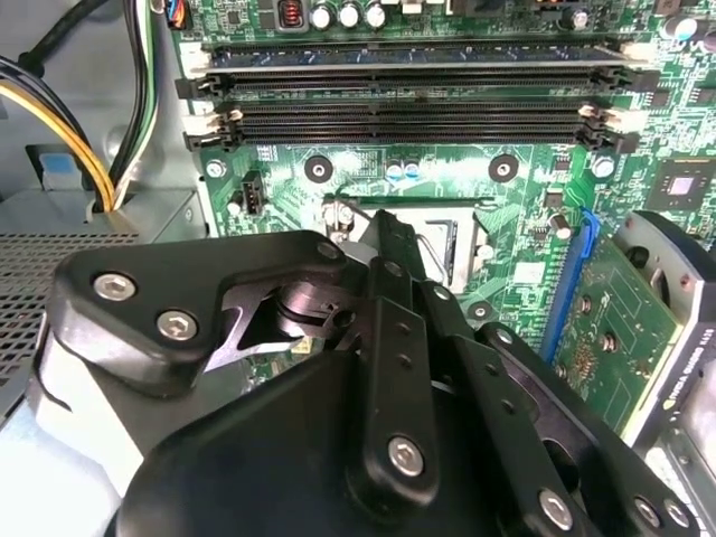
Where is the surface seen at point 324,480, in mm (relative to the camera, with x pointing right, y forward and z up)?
(-5, 62, -30)

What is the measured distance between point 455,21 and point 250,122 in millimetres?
83

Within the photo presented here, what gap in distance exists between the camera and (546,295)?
215 mm

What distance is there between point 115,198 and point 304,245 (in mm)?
117

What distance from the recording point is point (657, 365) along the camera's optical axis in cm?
13.9

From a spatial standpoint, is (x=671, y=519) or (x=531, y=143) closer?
(x=671, y=519)

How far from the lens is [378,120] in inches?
6.56

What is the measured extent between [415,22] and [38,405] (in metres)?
0.153

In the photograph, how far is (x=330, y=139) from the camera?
0.173 m

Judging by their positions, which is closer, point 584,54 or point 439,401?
point 439,401

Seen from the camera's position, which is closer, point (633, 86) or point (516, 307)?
point (633, 86)

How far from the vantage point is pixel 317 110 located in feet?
0.547

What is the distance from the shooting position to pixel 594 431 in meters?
0.095

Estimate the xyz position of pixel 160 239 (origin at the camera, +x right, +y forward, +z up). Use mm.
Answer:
(-76, 172, 10)

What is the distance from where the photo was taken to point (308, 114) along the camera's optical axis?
0.553 ft

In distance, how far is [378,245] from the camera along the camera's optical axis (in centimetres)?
13.9

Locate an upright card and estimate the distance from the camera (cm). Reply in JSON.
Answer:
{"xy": [610, 337], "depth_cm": 16.5}

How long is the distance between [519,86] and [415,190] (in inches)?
2.18
